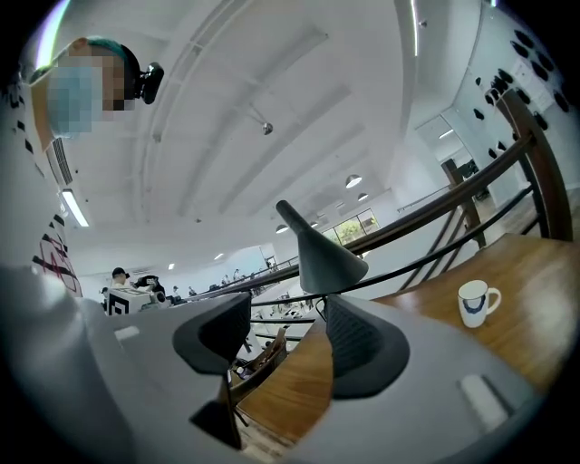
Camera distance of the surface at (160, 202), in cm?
approximately 343.2 cm
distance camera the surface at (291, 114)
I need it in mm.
approximately 2797 mm
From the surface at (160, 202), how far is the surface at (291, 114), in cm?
approximately 464.5 cm
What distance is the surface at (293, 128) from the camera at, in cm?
approximately 319.9 cm
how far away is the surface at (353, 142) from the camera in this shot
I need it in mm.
approximately 4117 mm
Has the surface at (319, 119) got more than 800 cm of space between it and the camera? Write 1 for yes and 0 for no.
0
